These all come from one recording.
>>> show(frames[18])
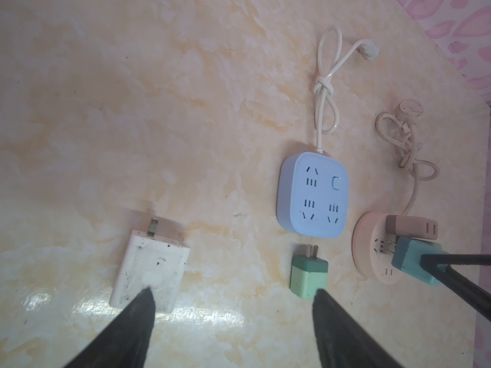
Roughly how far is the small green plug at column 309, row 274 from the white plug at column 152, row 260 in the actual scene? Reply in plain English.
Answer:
roughly 18.5 centimeters
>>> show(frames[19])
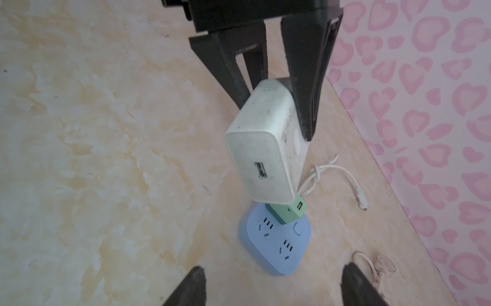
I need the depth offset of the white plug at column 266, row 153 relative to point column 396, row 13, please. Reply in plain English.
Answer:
Approximately -39.5 centimeters.
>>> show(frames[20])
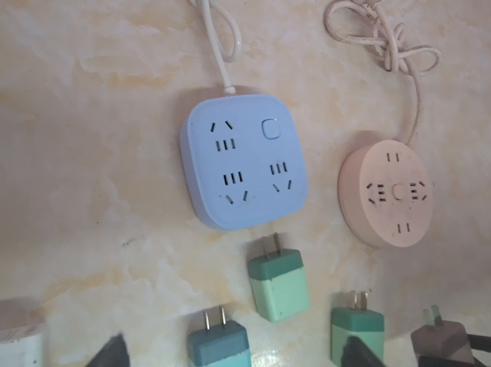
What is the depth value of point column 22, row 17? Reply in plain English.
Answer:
About 21.3 centimeters.
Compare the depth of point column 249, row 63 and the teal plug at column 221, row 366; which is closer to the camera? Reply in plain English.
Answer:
The teal plug at column 221, row 366, it seems.
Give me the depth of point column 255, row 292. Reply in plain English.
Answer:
It's roughly 25.0 centimeters from the lens.
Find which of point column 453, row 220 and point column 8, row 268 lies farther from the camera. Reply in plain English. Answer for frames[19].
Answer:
That would be point column 453, row 220.
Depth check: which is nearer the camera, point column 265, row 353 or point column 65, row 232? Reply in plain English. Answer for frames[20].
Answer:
Pretty sure it's point column 65, row 232.
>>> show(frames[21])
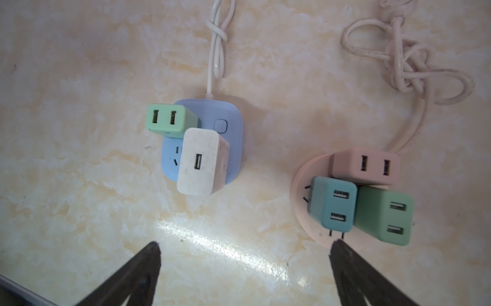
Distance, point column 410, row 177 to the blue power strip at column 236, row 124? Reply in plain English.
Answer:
Roughly 22.2 centimeters.
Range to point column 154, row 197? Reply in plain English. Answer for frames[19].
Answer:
I'd say 30.8 centimeters.
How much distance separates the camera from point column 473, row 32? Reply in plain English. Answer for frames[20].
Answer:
47.3 centimeters.
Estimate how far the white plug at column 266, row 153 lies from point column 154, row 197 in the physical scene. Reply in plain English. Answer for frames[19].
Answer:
Looks like 22.9 centimeters.
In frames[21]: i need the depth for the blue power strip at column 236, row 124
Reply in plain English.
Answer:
Estimated at 20.3 centimeters.
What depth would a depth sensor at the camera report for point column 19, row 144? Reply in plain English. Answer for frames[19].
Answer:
I'd estimate 27.0 centimeters.
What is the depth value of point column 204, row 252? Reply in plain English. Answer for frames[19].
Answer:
The depth is 30.8 centimeters.
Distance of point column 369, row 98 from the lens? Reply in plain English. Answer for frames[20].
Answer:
The camera is 35.5 centimeters from point column 369, row 98.
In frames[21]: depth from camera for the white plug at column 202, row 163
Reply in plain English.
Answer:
Estimated at 14.9 centimeters.
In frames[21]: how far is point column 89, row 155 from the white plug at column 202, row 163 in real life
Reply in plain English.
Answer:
Roughly 21.9 centimeters in a straight line.
